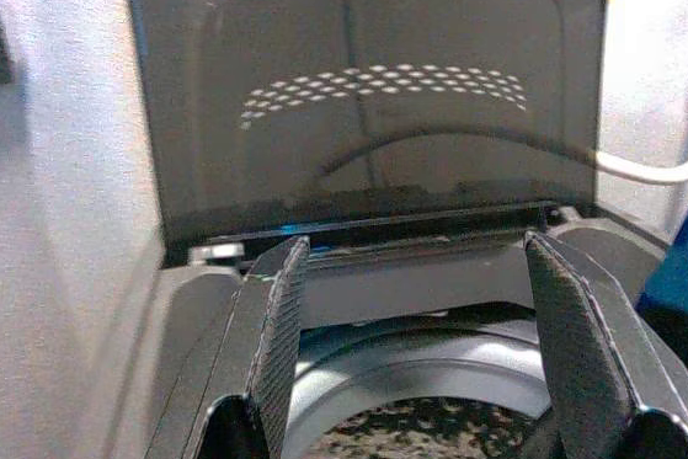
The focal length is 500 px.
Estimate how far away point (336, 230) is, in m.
0.46
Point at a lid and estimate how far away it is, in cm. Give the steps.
Location: (356, 58)
Opposite edges: (143, 80), (602, 34)
Size in the image = √((602 − 143)² + (80 − 34)²) = 461 px
Physical size ≈ 41.1 cm
Distance = focal length × physical size ÷ size in the image = 500 × 41.1 ÷ 461 = 44.6 cm
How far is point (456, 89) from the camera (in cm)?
45.6
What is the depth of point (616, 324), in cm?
7.6
